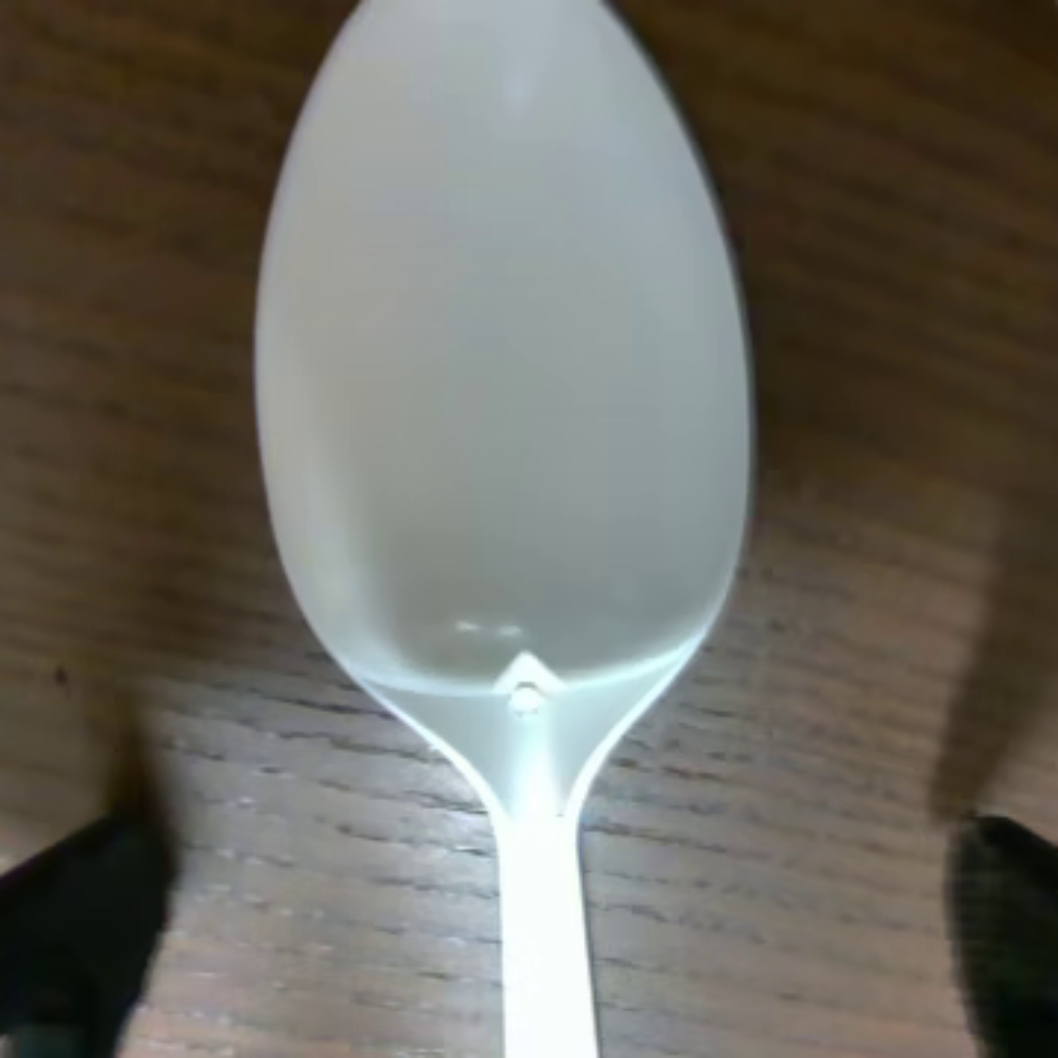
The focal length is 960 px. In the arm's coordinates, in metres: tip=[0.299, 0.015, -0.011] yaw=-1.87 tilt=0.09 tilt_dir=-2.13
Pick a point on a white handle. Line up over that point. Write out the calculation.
White handle: at (542, 877)
Spot straight below the gripper: (533, 845)
Offset right in the picture: about 0.001 m
Offset up in the picture: about -0.005 m
Picture right, in the arm's axes = (cos(yaw), sin(yaw)) = (cos(-1.87), sin(-1.87)) = (-0.295, -0.956)
Picture up, in the arm's axes = (-sin(yaw), cos(yaw)) = (0.956, -0.295)
Move = offset right * picture right + offset up * picture up = 0.001 * (-0.295, -0.956) + (-0.005) * (0.956, -0.295) = (-0.005, 0.001) m
Goal = tip + move = (0.299, 0.015) + (-0.005, 0.001) = (0.294, 0.016) m
Length of the move = sqrt((-0.005)^2 + 0.001^2) = 0.005 m
Lined up already (within 0.02 m)? 0.005 < 0.02, so yes
